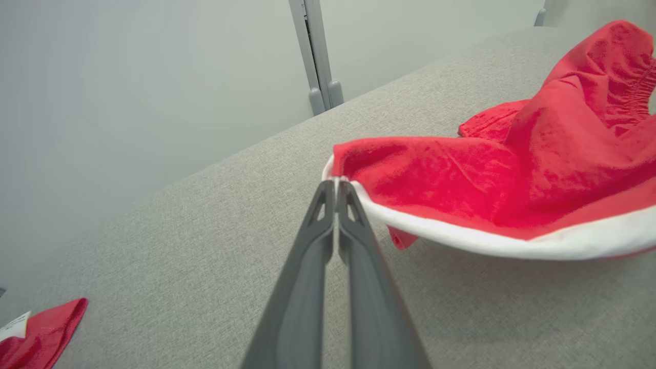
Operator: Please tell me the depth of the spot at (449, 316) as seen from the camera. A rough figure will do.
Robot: Approximately 0.17 m.
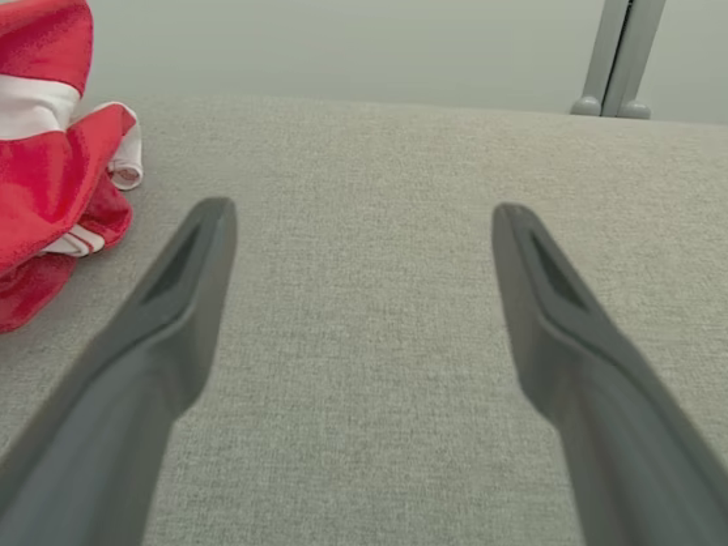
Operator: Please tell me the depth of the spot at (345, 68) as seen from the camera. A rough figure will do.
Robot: Approximately 0.84 m.
